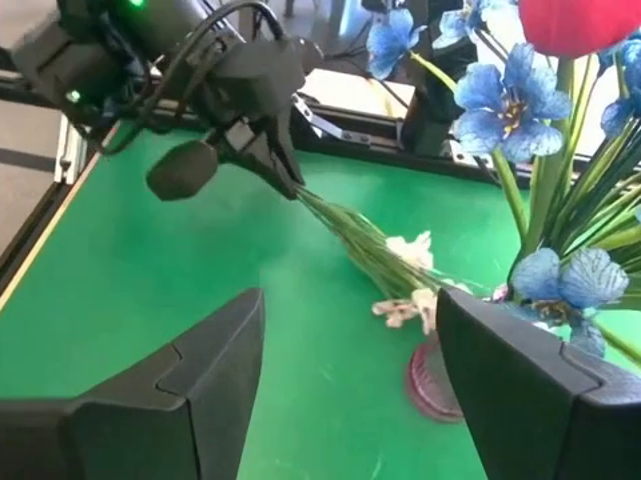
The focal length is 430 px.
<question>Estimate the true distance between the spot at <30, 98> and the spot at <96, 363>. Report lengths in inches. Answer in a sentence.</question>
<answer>Measured point to point, the spot at <30, 98> and the spot at <96, 363> are 13.8 inches apart.</answer>
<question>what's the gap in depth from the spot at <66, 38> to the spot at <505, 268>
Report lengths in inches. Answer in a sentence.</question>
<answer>With the spot at <66, 38> set to zero depth, the spot at <505, 268> sits at 5.9 inches.</answer>
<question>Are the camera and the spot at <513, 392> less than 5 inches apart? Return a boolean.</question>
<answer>true</answer>
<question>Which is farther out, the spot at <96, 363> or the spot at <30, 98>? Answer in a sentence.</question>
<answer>Of the spot at <96, 363> and the spot at <30, 98>, the one with the larger depth is the spot at <30, 98>.</answer>
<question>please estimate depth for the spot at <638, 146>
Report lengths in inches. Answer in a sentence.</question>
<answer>The distance from the camera to the spot at <638, 146> is 6.6 inches.</answer>
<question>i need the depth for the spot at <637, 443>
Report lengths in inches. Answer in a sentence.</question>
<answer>In this image, the depth of the spot at <637, 443> is roughly 1.9 inches.</answer>
